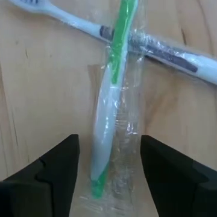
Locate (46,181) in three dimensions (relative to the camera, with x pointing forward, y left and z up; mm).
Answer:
(58, 19, -22)

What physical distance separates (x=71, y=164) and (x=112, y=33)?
8.1cm

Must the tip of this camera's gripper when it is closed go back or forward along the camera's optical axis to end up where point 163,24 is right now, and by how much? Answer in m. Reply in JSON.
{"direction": "forward", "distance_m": 0.020}

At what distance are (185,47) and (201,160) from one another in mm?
71

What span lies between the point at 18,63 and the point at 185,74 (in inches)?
4.02

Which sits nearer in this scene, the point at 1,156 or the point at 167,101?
the point at 1,156

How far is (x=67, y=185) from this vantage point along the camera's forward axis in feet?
0.26

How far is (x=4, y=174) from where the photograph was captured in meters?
0.10

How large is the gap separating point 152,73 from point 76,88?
0.05m

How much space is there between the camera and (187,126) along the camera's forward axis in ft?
0.41

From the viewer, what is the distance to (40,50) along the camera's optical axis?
0.366ft

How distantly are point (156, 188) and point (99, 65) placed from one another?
0.240 ft

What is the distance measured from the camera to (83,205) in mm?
106

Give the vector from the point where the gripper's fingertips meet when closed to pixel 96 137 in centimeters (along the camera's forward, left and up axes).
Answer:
(0.1, 0.8, 0.2)

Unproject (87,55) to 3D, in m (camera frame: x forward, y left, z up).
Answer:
(0.117, 0.013, 0.032)

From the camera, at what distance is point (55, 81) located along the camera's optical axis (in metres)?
0.11

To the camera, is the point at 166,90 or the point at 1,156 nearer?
the point at 1,156

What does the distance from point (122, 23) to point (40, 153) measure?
0.09m

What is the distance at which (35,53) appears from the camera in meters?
0.11

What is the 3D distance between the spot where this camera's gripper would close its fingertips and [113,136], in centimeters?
0.6

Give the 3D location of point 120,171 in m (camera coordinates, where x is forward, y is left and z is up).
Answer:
(0.112, -0.006, -0.036)

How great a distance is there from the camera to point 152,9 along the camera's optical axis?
5.08 inches

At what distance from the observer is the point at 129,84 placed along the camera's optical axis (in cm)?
12.0

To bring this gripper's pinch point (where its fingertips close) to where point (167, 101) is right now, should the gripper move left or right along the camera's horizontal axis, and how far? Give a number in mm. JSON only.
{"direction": "right", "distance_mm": 36}
